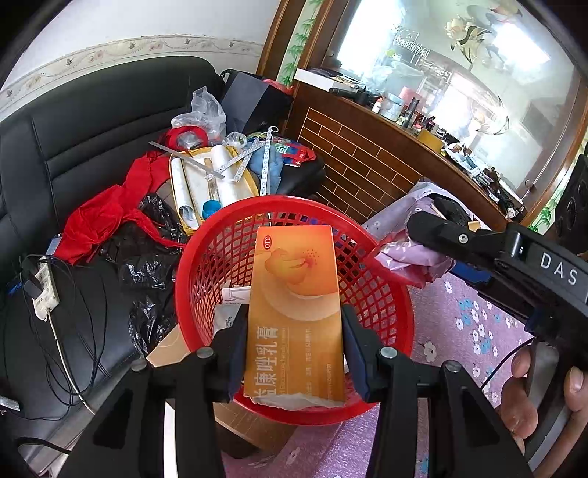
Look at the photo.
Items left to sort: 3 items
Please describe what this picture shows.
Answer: A black gripper holds an orange box with Chinese lettering above a red plastic basket, in a cluttered room with a black padded seat, a mirror and assorted household items.
Give the 3D distance separating the spot at pixel (412, 257) and the long orange medicine box at pixel (296, 294).
Answer: 6.9 centimetres or so.
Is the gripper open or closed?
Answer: The gripper is closed around a box.
What distance is the long orange medicine box at pixel (296, 294) from the camera at?
Answer: Somewhere near 10.8 centimetres.
Between the spot at (224, 416) and the spot at (303, 256), which is nearer the lens?
Answer: The spot at (303, 256) is the nearer one.
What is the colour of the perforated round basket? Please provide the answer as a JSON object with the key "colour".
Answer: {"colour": "red"}
What depth does the camera see the spot at (282, 168) at?
Answer: It's 79.8 centimetres away.
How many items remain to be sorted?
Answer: 3 items remain.
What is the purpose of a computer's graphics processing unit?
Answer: A graphics processing unit performs many calculations in parallel, chiefly to render images and video.
